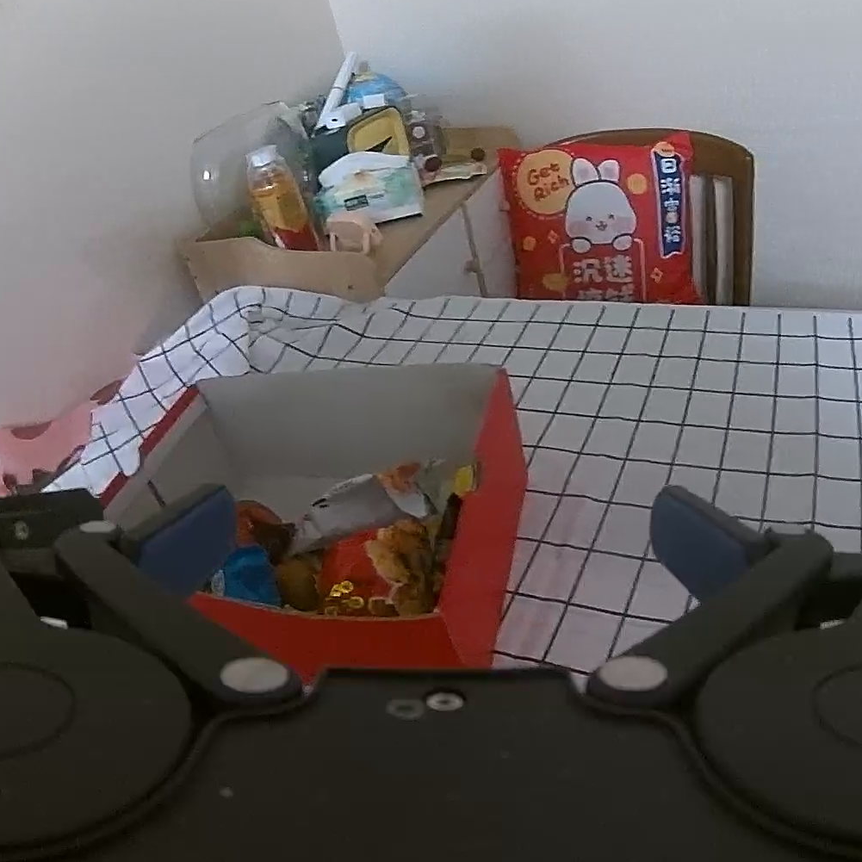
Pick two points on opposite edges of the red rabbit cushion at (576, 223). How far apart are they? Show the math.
Real size ~ 33.2 cm
Opposite edges: (510, 227), (688, 217)
Size in pixels = sqrt((688 - 510)**2 + (227 - 217)**2) = 178 px
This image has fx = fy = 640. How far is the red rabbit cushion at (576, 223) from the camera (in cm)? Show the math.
Distance from the camera = focal length * real size / size in pixels = 640 * 33.2 / 178 = 119.4 cm
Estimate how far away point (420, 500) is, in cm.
43.6
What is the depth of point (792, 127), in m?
1.012
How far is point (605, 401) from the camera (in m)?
0.549
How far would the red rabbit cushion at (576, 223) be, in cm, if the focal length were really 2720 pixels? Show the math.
Distance from the camera = focal length * real size / size in pixels = 2720 * 33.2 / 178 = 507.3 cm
